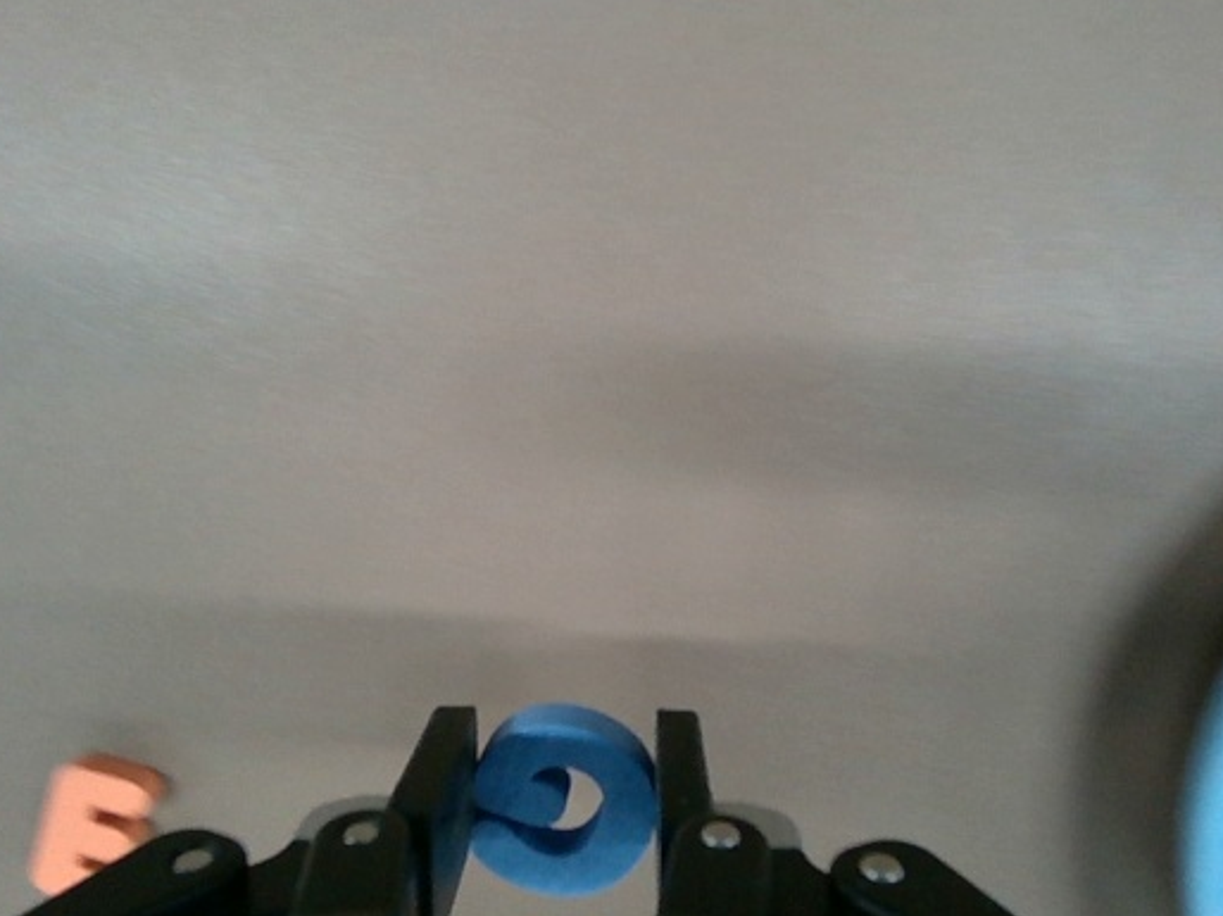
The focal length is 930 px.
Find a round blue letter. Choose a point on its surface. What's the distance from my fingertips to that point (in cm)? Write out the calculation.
Where the fingertips would meet: at (563, 789), depth ~ 16.4 cm
Round blue letter: at (557, 805), depth ~ 15.0 cm
Ahead = object depth - fingertip depth = 15.0 - 16.4 = -1.4 cm
Right of the fingertips ~ 0.0 cm
Down from the fingertips ~ -0.3 cm
Total distance = sqrt(ahead**2 + right**2 + down**2) = sqrt((-1.4)**2 + 0.0**2 + (-0.3)**2) = 1.4 cm
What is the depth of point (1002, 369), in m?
0.21
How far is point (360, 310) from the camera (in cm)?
19.8
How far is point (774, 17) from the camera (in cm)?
19.4
